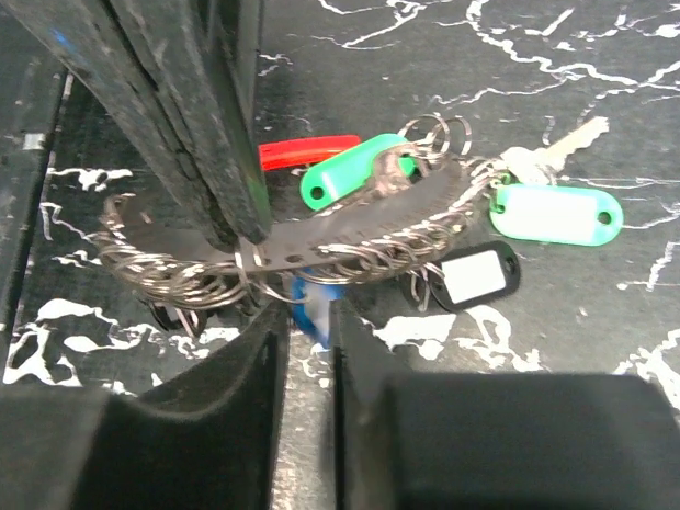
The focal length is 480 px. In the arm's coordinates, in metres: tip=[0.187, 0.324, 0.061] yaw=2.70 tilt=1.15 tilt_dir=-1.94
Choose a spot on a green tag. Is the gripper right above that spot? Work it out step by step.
Green tag: pixel (555, 214)
Going straight down, the gripper lands at: (329, 325)
Offset right in the picture ≈ 0.090 m
Offset up in the picture ≈ 0.041 m
Picture right, in the arm's axes = (cos(yaw), sin(yaw)) = (cos(2.70), sin(2.70)) = (-0.904, 0.427)
Picture up, in the arm's axes = (-sin(yaw), cos(yaw)) = (-0.427, -0.904)
Move = offset right * picture right + offset up * picture up = 0.090 * (-0.904, 0.427) + 0.041 * (-0.427, -0.904) = (-0.099, 0.001) m
New position = tip + move = (0.187, 0.324) + (-0.099, 0.001) = (0.088, 0.325) m
Distance to move = sqrt((-0.099)^2 + 0.001^2) = 0.099 m
Lined up (within 0.02 m)? 0.099 >= 0.02, so no
